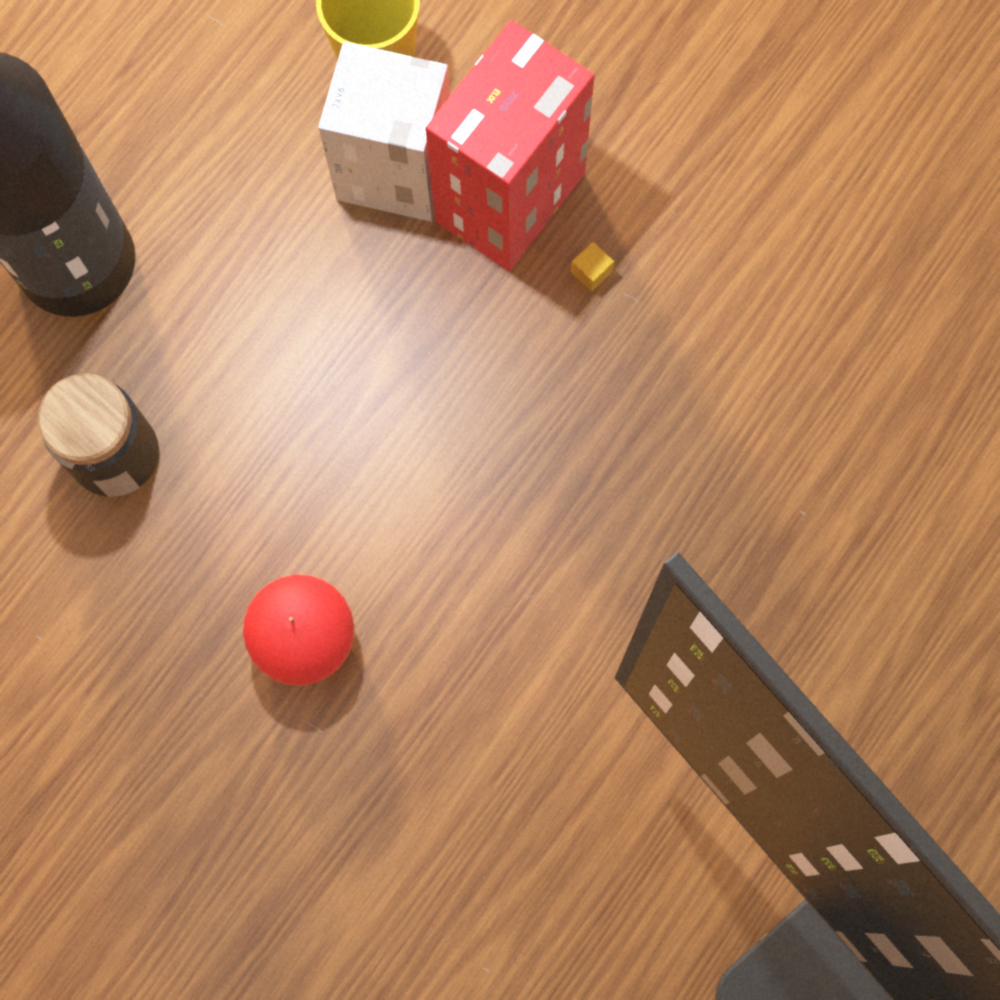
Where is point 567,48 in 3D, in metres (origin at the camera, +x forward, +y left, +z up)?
(1.306, -0.051, 0.338)

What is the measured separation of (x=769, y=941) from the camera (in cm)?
114.5

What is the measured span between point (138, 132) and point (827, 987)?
0.778 m

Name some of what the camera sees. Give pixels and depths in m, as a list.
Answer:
- jar (98, 435): 1.136 m
- box (510, 144): 1.117 m

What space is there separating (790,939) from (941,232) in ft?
1.695

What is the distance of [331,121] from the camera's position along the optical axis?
1.161 meters

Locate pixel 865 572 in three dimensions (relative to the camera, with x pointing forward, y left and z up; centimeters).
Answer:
(121.1, -25.4, -5.0)

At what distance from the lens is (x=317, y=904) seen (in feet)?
3.812

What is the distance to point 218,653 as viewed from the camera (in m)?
1.201

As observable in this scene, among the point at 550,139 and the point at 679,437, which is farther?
the point at 679,437

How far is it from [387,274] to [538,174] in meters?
0.158

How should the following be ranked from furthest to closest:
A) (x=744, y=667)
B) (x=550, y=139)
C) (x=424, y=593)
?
(x=424, y=593) → (x=550, y=139) → (x=744, y=667)

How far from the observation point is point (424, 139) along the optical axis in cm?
115.7

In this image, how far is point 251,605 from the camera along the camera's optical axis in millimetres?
1157

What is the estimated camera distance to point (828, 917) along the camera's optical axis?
1.028 metres

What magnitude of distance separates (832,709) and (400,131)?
0.488m

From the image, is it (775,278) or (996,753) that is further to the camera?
(775,278)

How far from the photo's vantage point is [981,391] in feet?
4.072
